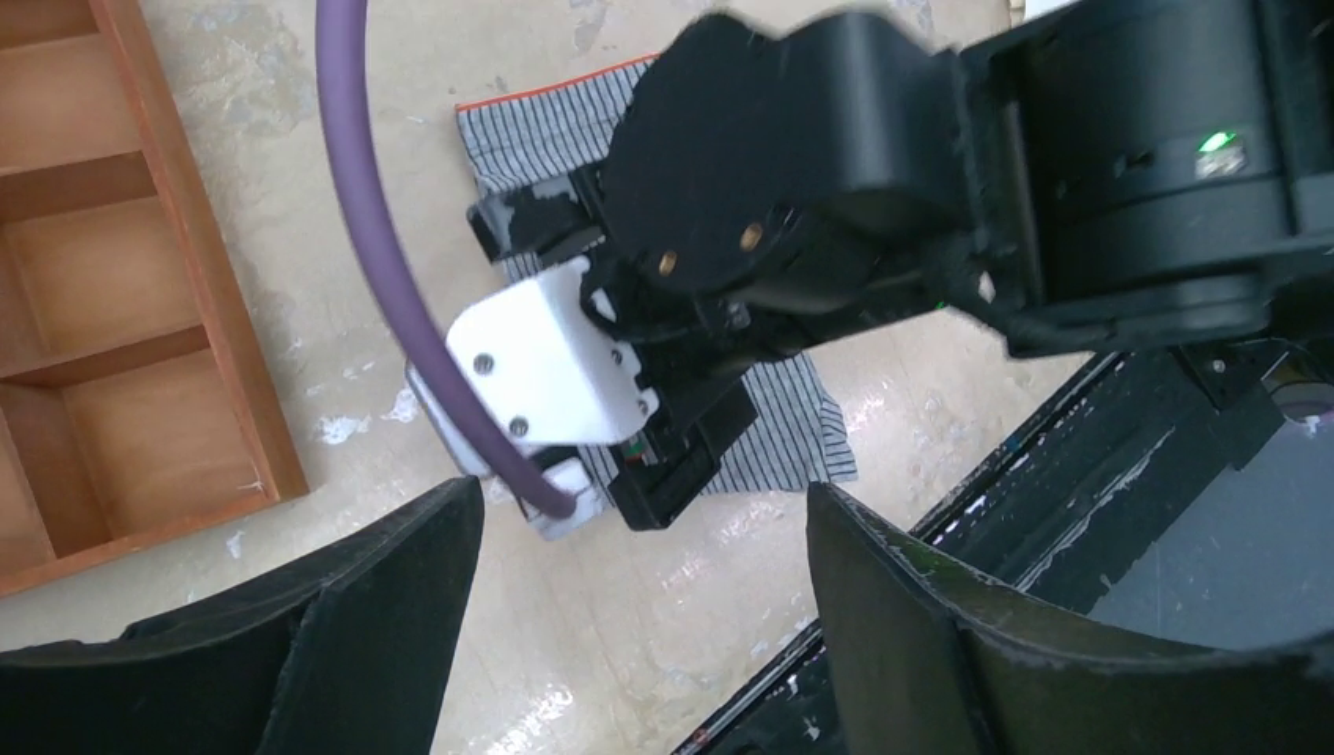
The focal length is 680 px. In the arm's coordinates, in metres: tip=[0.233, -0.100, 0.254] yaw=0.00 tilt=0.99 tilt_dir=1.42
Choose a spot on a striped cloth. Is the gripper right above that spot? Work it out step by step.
Striped cloth: pixel (540, 132)
Spot straight below the gripper: (614, 488)
Error right in the picture ≈ -0.020 m
Error up in the picture ≈ 0.201 m
Picture right, in the arm's axes = (cos(yaw), sin(yaw)) = (cos(0.00), sin(0.00)) = (1.000, 0.000)
Picture up, in the arm's axes = (-sin(yaw), cos(yaw)) = (0.000, 1.000)
Move = error right · picture right + error up · picture up = -0.020 · (1.000, 0.000) + 0.201 · (0.000, 1.000) = (-0.020, 0.201) m
New position = tip + move = (0.233, -0.100) + (-0.020, 0.201) = (0.213, 0.101) m
Distance to move = √((-0.020)² + 0.201²) = 0.202 m
Lined up (within 0.02 m)? 0.202 ≥ 0.02, so no
